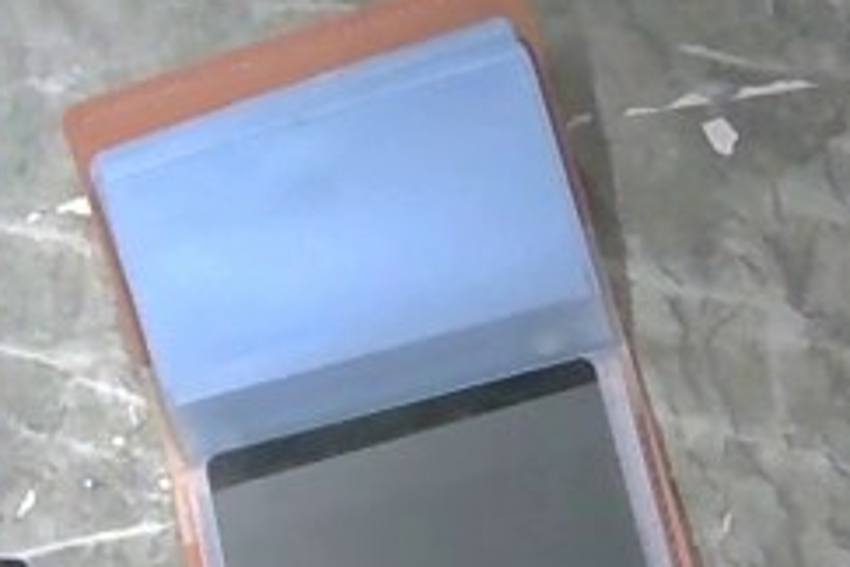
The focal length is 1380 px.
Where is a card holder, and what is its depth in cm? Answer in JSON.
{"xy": [435, 540], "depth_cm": 29.0}
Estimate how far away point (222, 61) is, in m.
0.315
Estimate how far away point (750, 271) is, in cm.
29.6
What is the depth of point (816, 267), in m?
0.294
